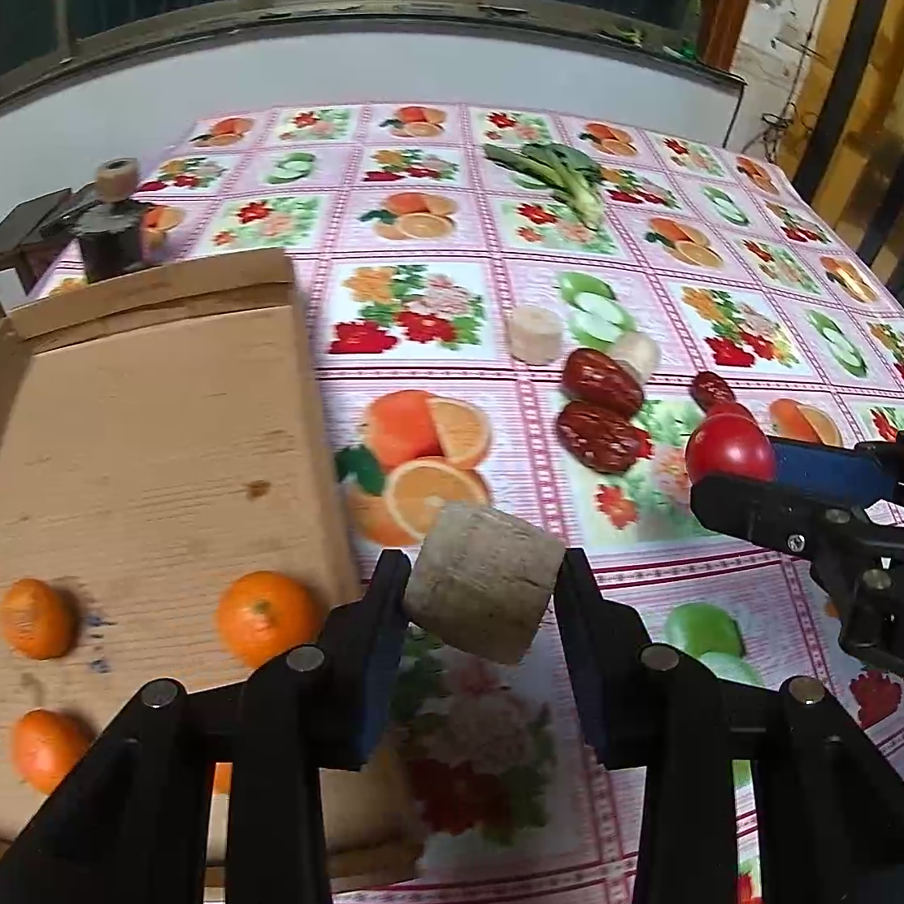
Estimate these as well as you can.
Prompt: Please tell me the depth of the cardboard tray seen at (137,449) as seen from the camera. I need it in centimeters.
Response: It's about 20 cm away.

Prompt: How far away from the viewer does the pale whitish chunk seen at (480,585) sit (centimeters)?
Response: Roughly 10 cm.

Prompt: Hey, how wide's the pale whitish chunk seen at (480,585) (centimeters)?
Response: The pale whitish chunk seen at (480,585): about 3 cm.

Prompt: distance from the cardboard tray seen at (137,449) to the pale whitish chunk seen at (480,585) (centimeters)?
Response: roughly 20 cm

